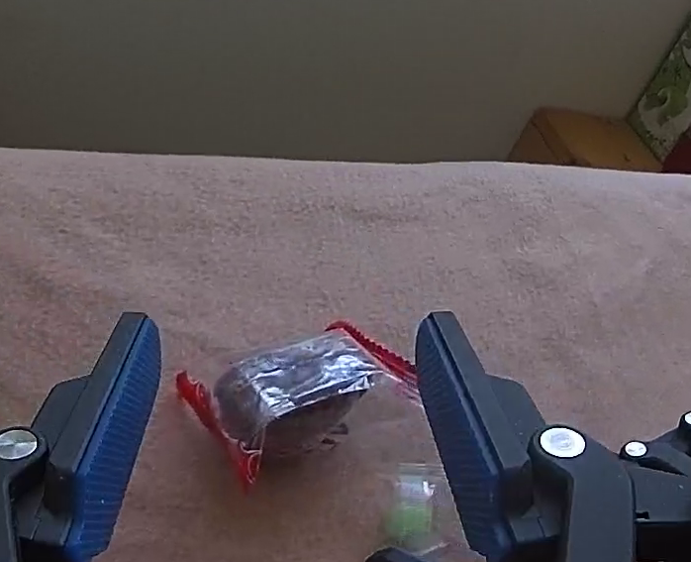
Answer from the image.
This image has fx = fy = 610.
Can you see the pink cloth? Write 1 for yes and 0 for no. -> 1
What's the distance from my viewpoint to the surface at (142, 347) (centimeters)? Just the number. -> 11
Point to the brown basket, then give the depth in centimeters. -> not in frame
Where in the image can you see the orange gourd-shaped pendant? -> not in view
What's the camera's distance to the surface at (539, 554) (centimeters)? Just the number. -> 7
